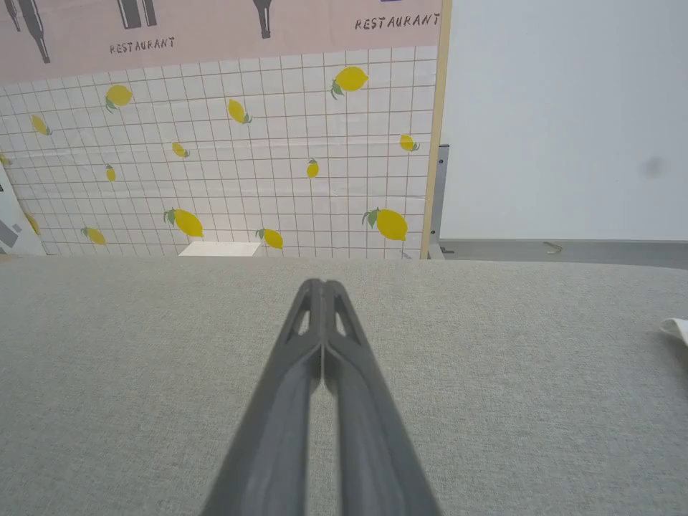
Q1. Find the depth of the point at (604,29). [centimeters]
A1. 86.1 centimeters

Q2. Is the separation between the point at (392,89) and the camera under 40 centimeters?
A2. no

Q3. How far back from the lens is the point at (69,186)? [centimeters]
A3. 99.8 centimeters

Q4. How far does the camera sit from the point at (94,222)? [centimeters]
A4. 105.2 centimeters

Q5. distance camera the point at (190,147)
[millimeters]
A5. 907 millimeters

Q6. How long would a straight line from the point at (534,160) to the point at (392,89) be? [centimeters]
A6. 47.7 centimeters

